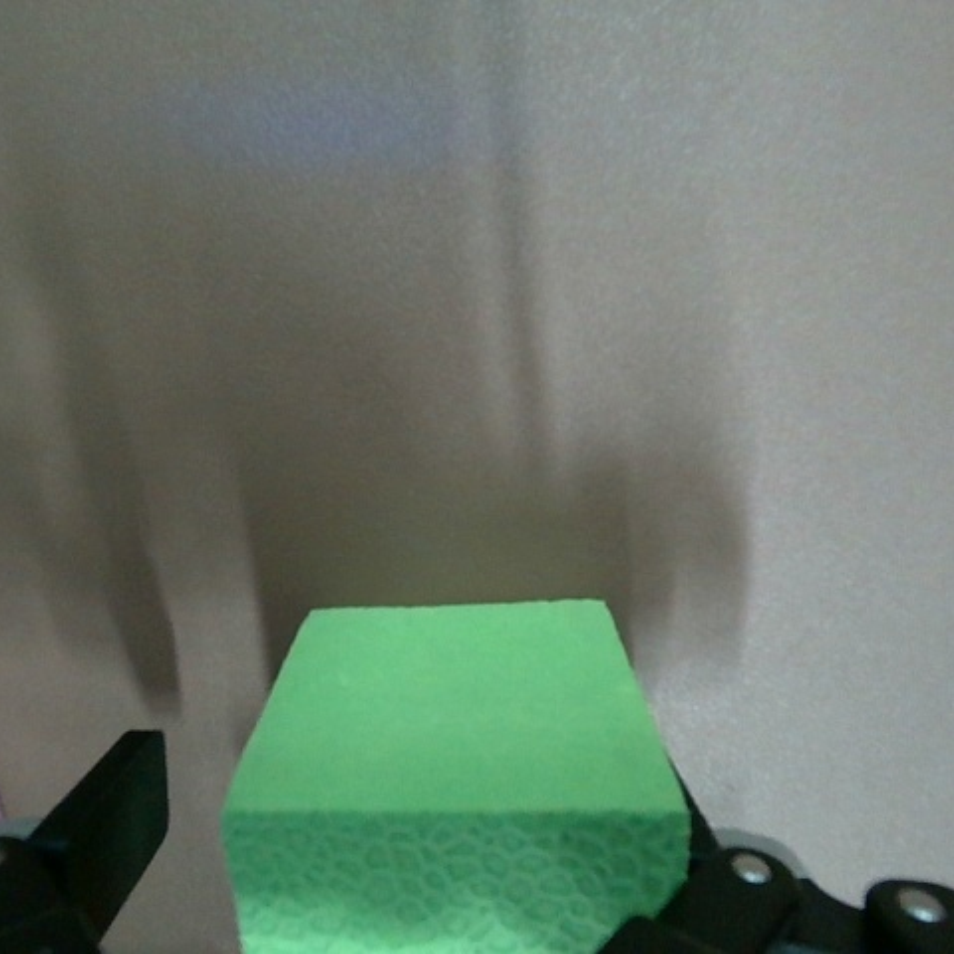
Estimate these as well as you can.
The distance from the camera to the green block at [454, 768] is 0.106 meters.
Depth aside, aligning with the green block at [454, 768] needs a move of 0.012 meters right and 0.028 meters up.
